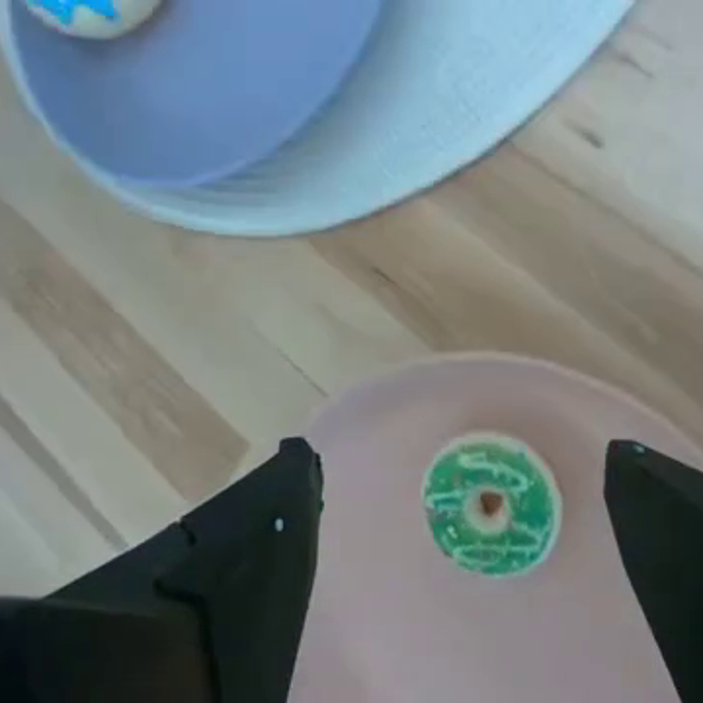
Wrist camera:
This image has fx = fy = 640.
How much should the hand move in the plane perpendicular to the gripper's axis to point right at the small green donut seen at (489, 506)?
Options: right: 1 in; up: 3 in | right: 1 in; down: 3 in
right: 1 in; down: 3 in
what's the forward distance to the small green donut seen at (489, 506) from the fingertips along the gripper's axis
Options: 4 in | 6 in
4 in
